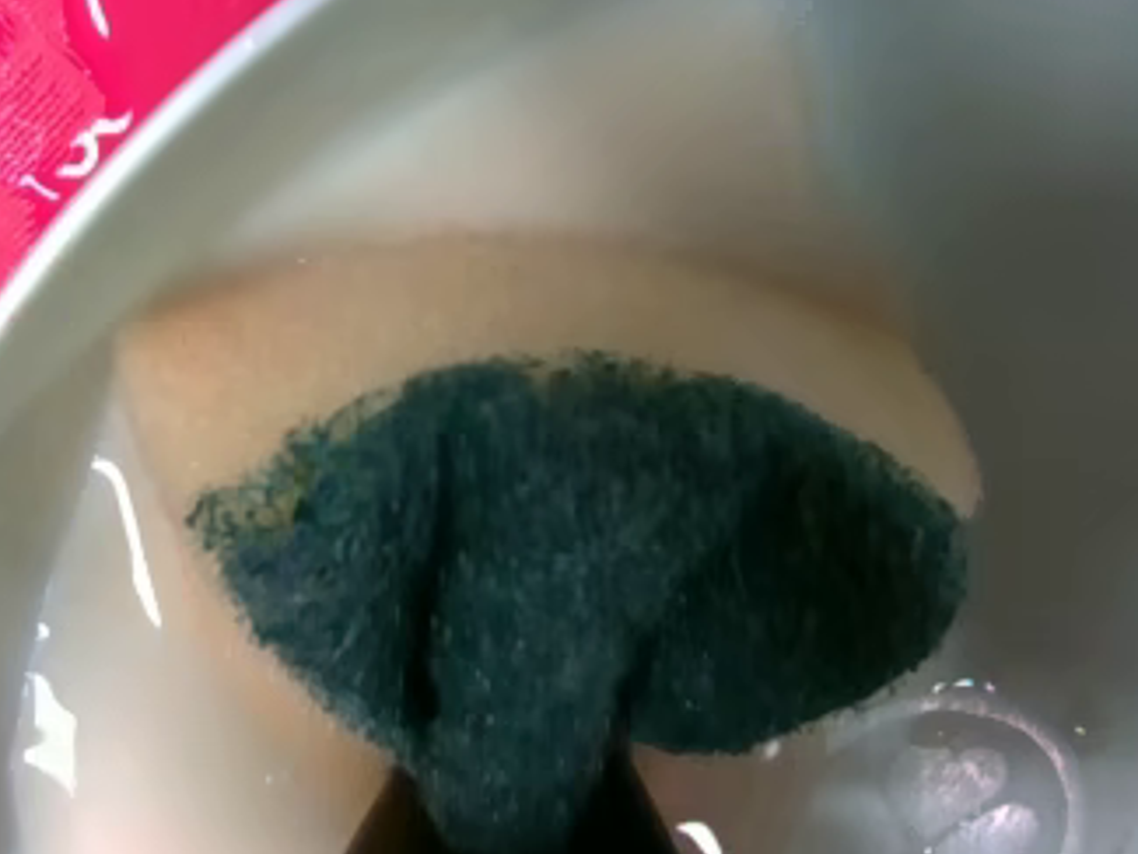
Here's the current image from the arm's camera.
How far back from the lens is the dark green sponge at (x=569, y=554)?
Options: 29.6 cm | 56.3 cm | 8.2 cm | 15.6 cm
8.2 cm

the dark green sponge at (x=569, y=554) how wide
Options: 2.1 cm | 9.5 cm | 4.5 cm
4.5 cm

